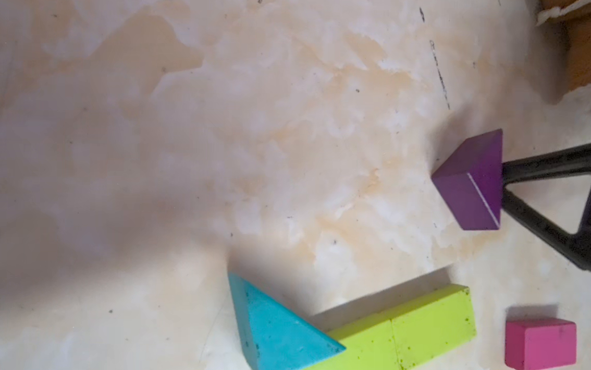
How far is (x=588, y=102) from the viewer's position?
0.237 meters

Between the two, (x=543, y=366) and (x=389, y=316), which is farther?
(x=543, y=366)

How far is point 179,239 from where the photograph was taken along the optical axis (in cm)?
15.9

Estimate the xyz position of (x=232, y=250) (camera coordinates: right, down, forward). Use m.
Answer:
(-0.029, 0.029, 0.166)

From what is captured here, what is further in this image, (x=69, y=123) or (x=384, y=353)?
(x=384, y=353)

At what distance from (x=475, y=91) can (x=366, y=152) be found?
0.101m

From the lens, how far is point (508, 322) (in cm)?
22.7

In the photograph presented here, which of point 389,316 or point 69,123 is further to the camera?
point 389,316

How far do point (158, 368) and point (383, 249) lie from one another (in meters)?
0.125

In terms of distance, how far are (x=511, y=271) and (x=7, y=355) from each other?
0.278 meters

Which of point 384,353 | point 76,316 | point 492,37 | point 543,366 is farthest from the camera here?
point 492,37

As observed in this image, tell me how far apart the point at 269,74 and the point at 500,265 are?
19.4 centimetres

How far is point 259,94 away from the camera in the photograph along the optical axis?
0.592 feet

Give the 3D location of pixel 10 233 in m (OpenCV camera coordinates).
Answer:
(-0.103, 0.017, 0.139)

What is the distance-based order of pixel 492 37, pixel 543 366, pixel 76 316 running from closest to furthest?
pixel 76 316, pixel 543 366, pixel 492 37

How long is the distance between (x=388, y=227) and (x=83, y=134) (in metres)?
0.152

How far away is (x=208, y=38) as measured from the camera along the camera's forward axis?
174mm

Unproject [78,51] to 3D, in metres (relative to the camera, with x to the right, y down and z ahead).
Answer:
(-0.085, -0.048, 0.154)

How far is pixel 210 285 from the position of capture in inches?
6.34

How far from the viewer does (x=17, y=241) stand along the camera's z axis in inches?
5.48

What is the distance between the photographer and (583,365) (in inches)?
10.10

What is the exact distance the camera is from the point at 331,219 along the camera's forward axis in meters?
0.187

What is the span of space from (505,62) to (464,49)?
41 mm
